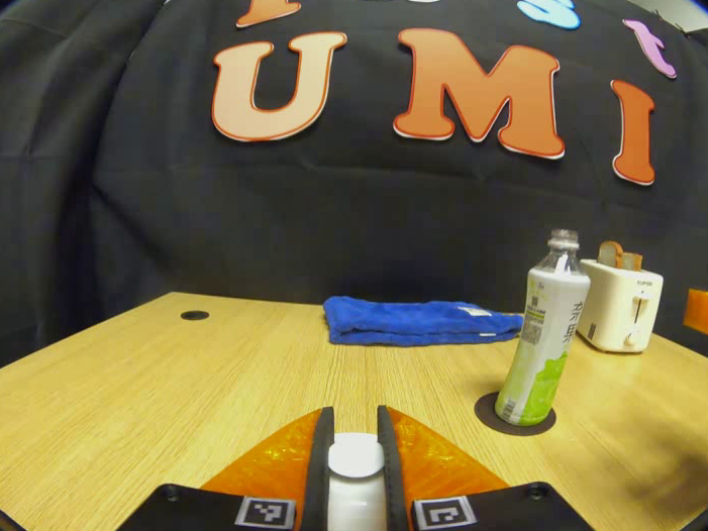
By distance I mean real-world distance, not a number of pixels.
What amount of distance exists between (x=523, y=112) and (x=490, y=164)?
6.31 inches

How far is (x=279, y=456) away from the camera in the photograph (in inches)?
3.91

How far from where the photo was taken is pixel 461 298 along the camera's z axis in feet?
2.129

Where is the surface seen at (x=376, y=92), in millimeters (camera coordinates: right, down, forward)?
(47, -404, 577)

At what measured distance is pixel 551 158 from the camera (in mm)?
546

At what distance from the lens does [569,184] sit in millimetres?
549

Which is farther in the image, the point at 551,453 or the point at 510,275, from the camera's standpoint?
the point at 510,275

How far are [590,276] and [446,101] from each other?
0.484 m

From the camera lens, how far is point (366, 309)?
58.3 cm

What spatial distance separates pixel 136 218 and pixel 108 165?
19.1cm

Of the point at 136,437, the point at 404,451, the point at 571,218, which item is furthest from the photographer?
the point at 571,218

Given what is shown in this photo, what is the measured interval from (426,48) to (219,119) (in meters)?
0.493

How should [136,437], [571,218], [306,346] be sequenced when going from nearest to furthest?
[136,437]
[306,346]
[571,218]

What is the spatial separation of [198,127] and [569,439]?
2.950 ft

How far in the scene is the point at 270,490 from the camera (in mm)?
78

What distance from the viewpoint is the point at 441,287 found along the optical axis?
0.648 meters

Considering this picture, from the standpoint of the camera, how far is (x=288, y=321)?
0.594m

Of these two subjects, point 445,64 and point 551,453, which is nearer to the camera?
point 551,453

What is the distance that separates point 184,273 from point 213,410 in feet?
1.658

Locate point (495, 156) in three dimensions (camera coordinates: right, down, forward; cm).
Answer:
(28.4, -24.8, 57.4)

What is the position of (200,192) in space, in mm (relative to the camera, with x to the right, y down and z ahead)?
(-343, -188, 650)

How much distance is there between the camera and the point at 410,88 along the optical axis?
56.6 centimetres

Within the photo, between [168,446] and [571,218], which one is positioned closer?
[168,446]
